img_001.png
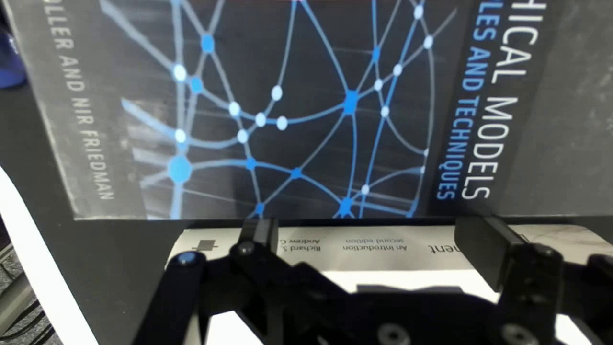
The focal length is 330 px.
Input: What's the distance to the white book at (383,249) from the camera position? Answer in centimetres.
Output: 17.1
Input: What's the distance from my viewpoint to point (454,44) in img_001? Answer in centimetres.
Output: 10.6
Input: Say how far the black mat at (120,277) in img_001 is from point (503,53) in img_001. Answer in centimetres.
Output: 23.2
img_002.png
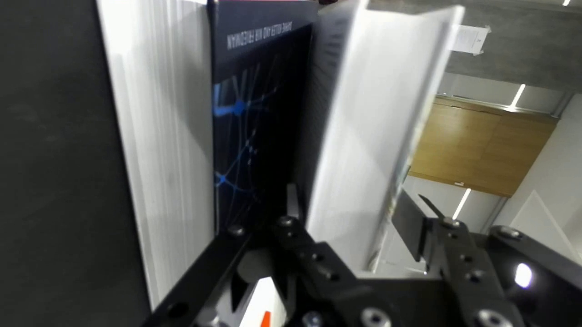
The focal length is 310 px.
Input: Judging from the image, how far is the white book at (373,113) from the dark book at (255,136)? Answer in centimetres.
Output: 7.0
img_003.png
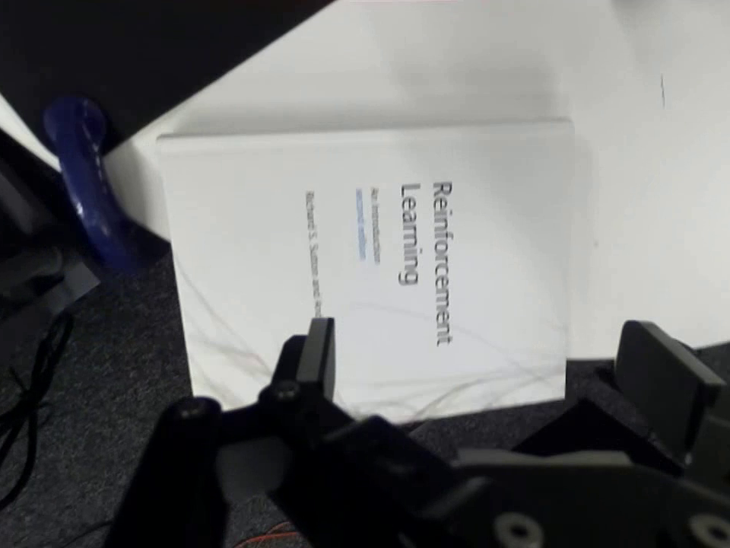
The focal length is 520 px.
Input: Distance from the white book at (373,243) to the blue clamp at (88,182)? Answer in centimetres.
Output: 15.6
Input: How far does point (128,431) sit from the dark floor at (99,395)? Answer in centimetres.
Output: 9.9
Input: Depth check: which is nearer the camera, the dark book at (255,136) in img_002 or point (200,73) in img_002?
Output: point (200,73) in img_002
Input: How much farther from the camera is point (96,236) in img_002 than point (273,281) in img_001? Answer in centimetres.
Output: 5.0
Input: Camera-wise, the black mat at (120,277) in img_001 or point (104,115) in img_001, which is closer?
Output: point (104,115) in img_001
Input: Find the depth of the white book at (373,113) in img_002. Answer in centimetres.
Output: 12.7
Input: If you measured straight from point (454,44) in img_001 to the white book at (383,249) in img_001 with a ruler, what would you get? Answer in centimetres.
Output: 10.5
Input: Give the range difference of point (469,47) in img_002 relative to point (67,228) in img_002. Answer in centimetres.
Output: 257.9
